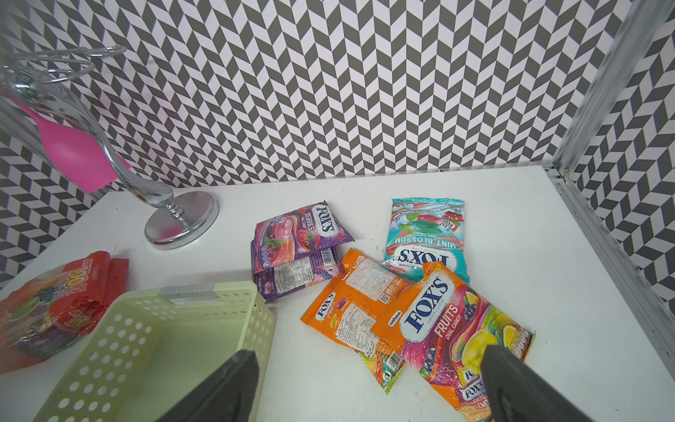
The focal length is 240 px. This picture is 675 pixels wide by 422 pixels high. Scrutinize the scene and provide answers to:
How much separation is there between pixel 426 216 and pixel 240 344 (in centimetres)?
34.1

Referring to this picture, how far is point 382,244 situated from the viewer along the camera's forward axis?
1.441 feet

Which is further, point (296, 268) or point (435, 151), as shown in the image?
point (435, 151)

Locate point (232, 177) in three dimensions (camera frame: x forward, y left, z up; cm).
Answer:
(61.8, 31.6, 10.5)

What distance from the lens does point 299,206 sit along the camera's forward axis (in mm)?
534

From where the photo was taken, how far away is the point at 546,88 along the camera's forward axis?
1.422 ft

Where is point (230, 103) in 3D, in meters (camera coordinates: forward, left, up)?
(0.486, 0.254, 0.226)

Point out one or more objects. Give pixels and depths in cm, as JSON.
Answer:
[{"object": "teal bag", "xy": [425, 234], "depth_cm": 39.8}]

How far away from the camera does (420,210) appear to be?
0.444 m

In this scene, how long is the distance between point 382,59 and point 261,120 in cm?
27.4

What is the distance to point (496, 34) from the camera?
15.12 inches

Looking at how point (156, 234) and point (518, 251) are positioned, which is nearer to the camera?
point (518, 251)

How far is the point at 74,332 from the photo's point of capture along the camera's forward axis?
37.6 centimetres

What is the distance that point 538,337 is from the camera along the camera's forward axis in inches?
12.17

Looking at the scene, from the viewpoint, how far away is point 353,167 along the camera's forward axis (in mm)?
576

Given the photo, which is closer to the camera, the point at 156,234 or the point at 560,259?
the point at 560,259

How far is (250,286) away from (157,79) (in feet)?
1.458

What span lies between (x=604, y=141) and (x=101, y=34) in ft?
3.027
